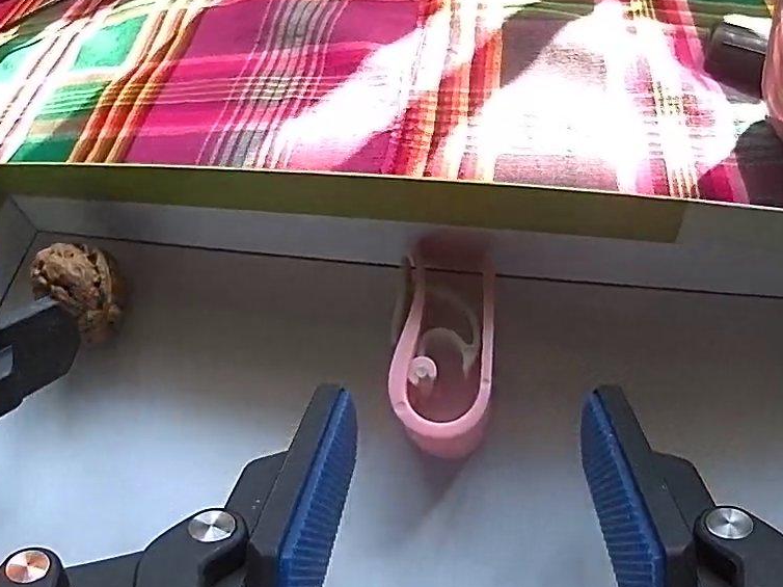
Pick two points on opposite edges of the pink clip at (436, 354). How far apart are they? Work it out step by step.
True size ≈ 2.1 cm
Endpoints: (396, 348), (491, 364)
Size in pixels = √((491 − 396)² + (364 − 348)²) = 96 px
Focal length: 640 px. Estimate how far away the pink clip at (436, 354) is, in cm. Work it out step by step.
Depth = focal length × true size / size in pixels = 640 × 2.1 / 96 = 14.0 cm
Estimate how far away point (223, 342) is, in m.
0.158
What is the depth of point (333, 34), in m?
0.232
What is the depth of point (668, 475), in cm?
8.8
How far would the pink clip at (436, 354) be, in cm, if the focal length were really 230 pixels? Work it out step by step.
Depth = focal length × true size / size in pixels = 230 × 2.1 / 96 = 5.0 cm
